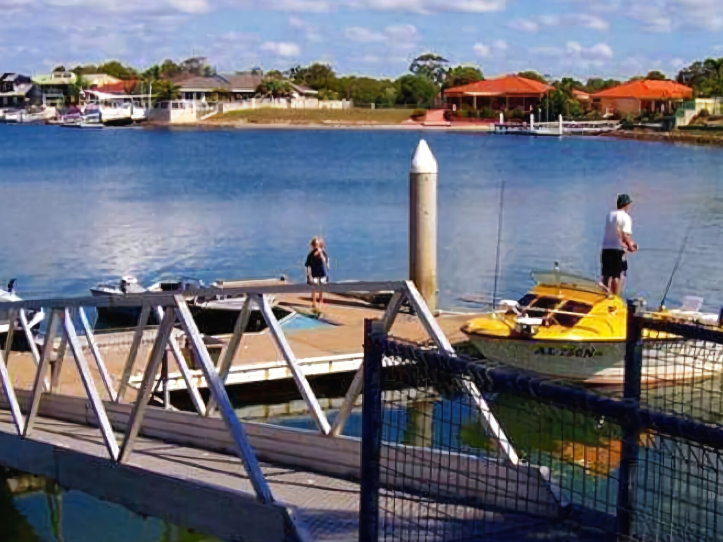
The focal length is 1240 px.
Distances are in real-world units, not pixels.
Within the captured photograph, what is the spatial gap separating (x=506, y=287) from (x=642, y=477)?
2164cm

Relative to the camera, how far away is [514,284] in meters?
32.2

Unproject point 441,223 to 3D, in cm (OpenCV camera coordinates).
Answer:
(314, -185, 4837)

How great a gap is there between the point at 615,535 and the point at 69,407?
6.37m

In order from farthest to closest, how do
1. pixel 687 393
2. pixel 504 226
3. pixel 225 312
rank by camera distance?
pixel 504 226
pixel 225 312
pixel 687 393

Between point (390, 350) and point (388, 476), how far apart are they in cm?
194

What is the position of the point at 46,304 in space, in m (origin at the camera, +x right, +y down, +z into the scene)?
(-2.69, 0.28, 10.62)

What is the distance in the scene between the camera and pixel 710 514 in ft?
33.8

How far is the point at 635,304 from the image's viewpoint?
26.0 feet

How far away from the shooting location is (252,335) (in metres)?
19.8

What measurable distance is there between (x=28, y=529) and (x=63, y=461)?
3.87 m

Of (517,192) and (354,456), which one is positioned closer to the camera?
(354,456)

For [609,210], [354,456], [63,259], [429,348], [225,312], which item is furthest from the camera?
[609,210]

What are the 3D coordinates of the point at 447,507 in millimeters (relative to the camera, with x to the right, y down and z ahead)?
(527, 1450, 7594)

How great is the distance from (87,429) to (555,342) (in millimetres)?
8417

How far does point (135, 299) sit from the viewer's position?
9.42 metres

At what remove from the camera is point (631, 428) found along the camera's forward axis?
18.8 feet

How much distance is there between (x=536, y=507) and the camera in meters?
7.62

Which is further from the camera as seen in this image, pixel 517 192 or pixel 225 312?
pixel 517 192

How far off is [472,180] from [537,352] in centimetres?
5684

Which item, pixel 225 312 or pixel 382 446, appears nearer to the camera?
pixel 382 446

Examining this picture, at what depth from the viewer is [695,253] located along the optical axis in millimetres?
39585

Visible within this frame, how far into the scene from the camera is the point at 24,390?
43.6 feet
